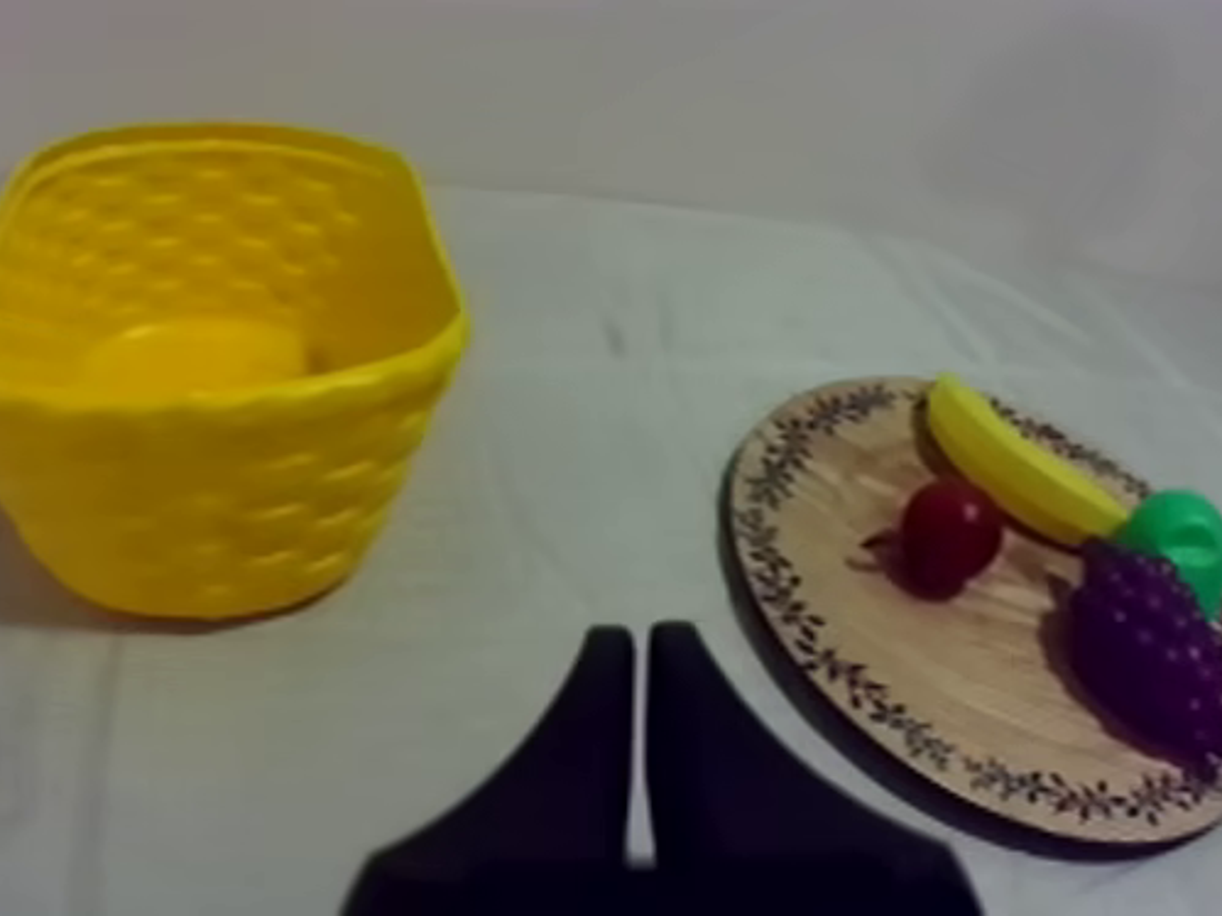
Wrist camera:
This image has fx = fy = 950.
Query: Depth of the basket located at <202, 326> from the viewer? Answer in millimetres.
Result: 462 mm
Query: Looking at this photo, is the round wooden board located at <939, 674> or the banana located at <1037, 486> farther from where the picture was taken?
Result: the banana
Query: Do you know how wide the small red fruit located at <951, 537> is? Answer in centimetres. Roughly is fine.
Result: 5 cm
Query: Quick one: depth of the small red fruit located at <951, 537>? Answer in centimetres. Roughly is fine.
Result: 42 cm
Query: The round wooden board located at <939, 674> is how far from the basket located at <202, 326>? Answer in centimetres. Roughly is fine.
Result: 40 cm
